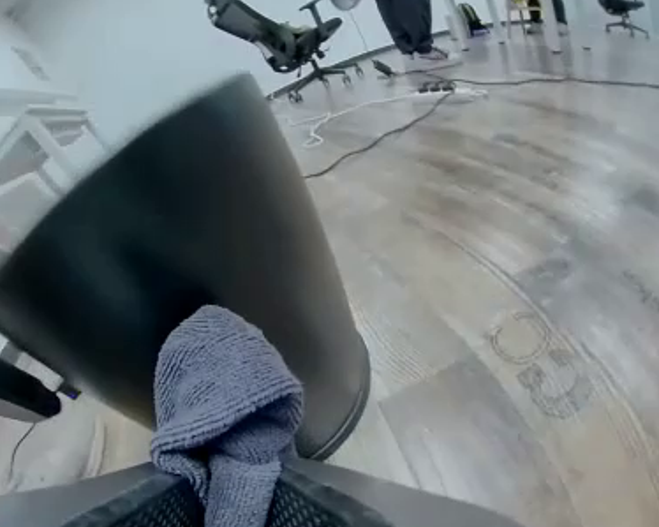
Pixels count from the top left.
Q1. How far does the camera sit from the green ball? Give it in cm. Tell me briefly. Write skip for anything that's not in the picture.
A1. skip

